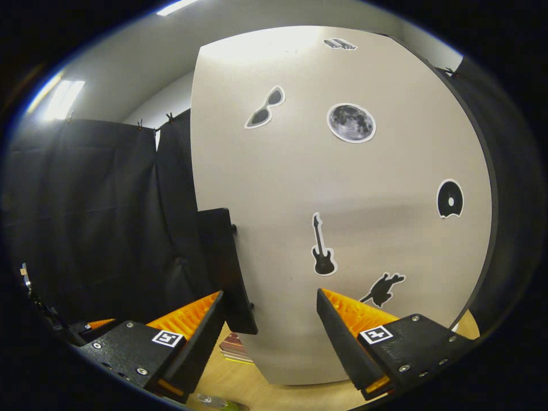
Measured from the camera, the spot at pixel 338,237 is 14 centimetres away.
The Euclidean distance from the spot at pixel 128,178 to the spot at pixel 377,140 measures 75 centimetres.
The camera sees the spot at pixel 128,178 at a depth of 52 centimetres.
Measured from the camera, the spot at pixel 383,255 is 13 centimetres away.
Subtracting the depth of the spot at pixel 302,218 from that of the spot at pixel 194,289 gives 48 centimetres.
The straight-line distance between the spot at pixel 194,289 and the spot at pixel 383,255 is 74 centimetres.
